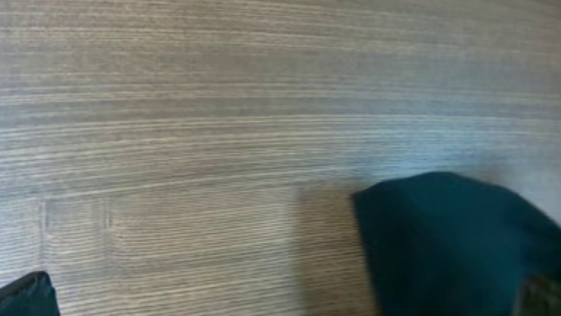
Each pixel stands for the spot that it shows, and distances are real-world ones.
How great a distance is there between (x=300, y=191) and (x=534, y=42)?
298 millimetres

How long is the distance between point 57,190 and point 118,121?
56 mm

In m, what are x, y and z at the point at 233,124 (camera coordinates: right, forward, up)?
(-0.034, 0.338, 0.024)

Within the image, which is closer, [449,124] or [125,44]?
[125,44]

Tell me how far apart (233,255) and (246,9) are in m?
0.18

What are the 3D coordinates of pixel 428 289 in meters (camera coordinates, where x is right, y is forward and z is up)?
(0.099, 0.320, -0.087)

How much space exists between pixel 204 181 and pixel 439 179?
170 millimetres

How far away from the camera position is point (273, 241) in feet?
1.10

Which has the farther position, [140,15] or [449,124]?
[449,124]

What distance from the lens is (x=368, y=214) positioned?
0.35m

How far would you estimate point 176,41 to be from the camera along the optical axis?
33.3 cm

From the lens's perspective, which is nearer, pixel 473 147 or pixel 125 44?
pixel 125 44

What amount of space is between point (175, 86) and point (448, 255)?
0.22 m

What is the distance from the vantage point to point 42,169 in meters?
0.29

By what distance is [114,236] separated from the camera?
0.982 ft

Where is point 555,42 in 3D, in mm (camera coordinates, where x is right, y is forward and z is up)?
(283, 469, 118)

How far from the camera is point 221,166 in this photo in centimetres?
33.0

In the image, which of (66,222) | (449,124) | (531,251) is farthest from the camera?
(449,124)

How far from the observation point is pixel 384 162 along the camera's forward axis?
37.5 cm

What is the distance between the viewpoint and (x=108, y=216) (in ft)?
0.98

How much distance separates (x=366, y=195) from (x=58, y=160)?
0.698 ft

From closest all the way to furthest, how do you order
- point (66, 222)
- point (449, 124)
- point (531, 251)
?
point (66, 222), point (531, 251), point (449, 124)

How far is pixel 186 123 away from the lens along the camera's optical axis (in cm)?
32.6
